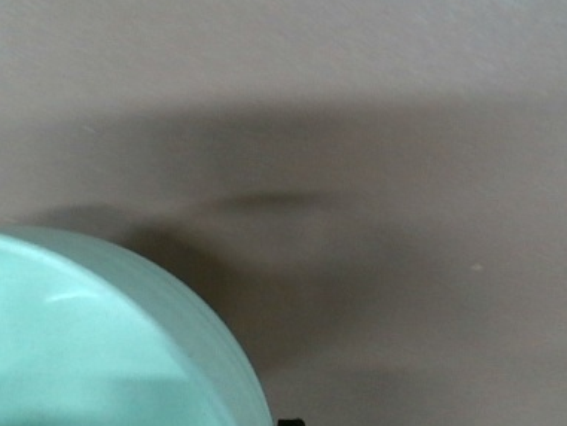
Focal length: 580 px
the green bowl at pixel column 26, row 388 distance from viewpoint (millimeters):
175
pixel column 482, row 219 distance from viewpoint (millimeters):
163
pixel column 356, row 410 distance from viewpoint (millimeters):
187
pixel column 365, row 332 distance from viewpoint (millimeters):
180
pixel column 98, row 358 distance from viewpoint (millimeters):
175
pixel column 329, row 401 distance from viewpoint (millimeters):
188
